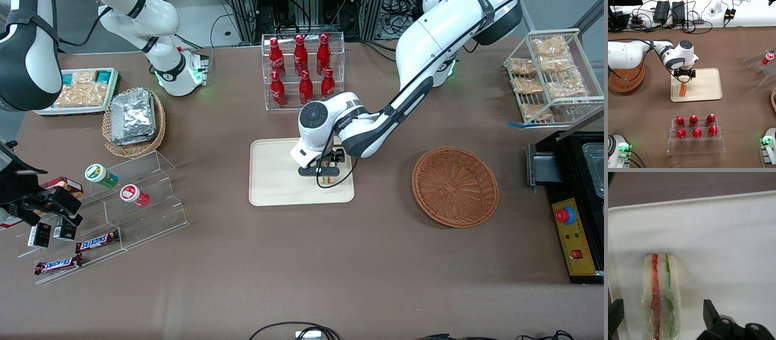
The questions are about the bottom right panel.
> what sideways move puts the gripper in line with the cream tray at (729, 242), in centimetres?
Looks like 9.8 cm right.
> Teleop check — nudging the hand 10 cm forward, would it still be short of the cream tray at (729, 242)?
No.
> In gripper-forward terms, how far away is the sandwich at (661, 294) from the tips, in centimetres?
1.8 cm more.
